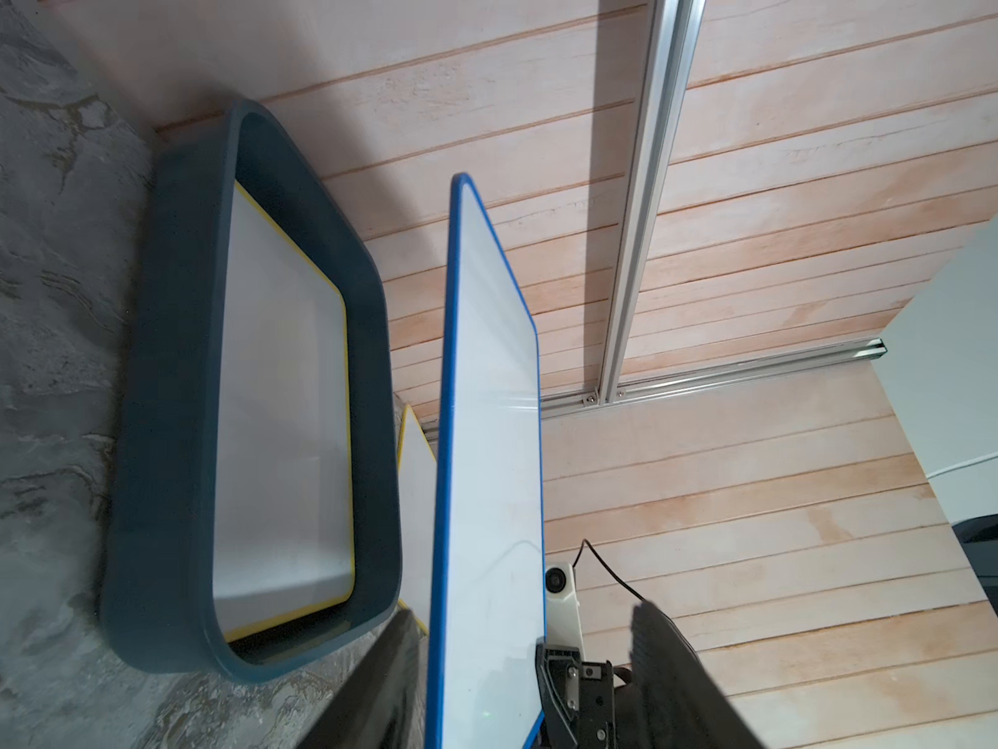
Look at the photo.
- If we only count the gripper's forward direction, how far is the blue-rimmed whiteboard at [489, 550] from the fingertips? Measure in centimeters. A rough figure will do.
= 10
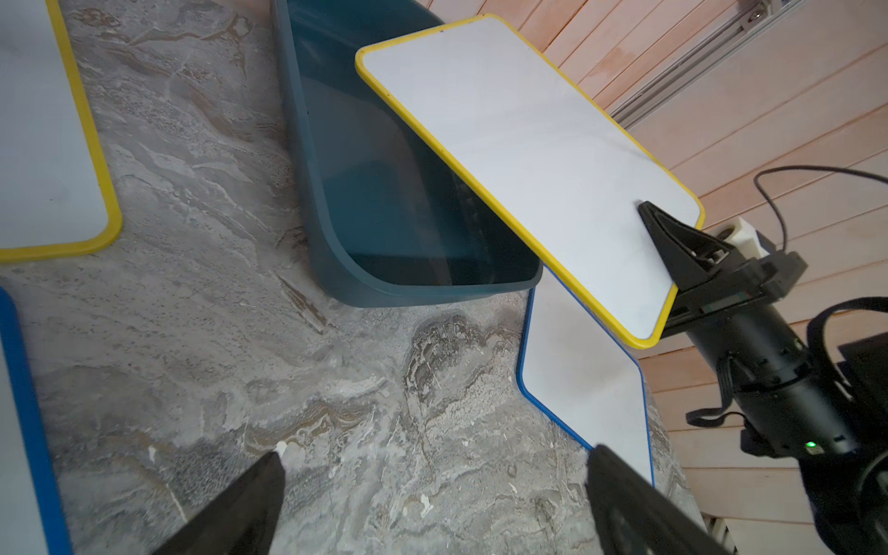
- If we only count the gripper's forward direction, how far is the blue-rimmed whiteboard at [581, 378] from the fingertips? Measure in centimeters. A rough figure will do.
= 26
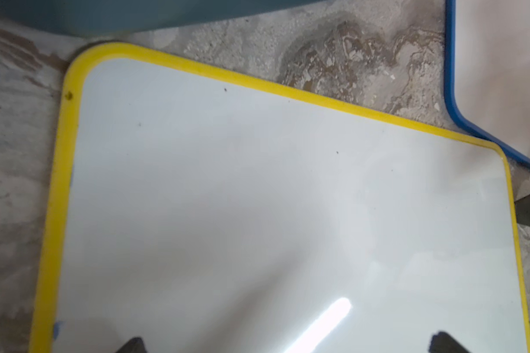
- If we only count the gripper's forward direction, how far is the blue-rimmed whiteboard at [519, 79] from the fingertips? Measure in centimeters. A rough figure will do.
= 23
